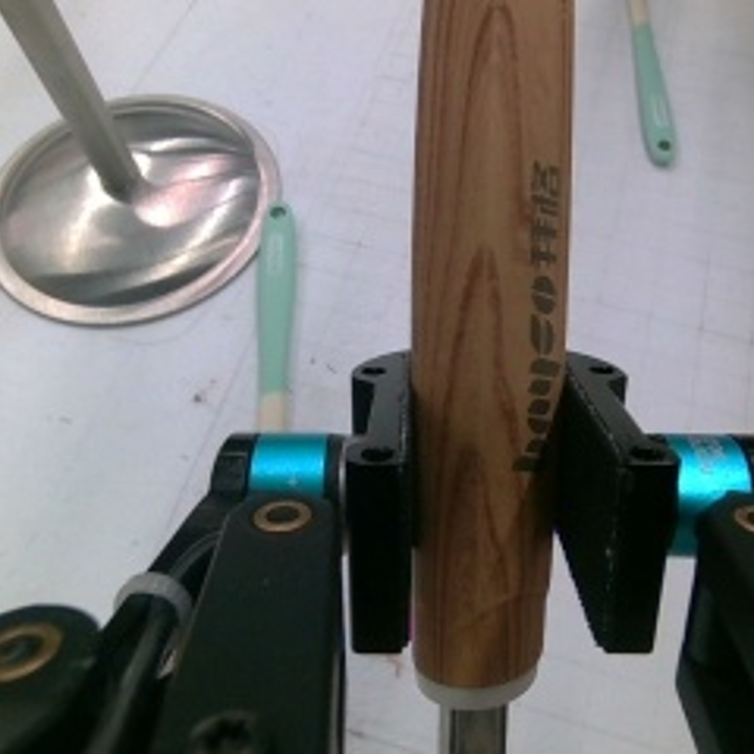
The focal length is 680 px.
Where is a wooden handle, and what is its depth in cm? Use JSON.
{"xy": [494, 58], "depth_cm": 8.0}
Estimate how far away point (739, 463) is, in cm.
7.7
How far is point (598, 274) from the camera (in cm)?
32.8
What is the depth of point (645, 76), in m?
0.38
